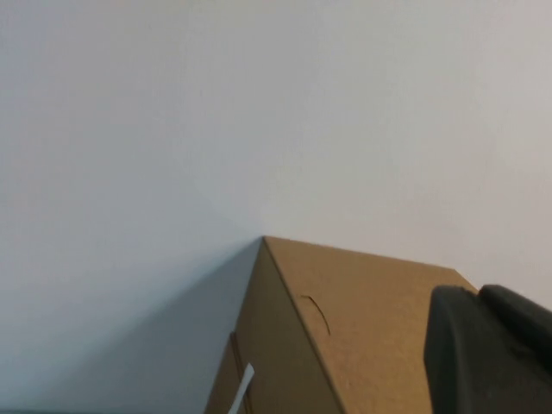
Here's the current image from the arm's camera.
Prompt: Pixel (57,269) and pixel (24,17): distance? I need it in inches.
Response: They're about 9.7in apart.

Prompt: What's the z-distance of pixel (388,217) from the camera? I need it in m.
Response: It's roughly 0.589m from the lens.

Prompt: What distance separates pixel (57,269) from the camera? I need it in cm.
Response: That's 54.3cm.

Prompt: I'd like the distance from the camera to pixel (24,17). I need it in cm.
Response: Estimated at 42.9cm.

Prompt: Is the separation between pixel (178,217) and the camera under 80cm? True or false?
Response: True

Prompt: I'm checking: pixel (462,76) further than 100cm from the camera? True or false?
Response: False

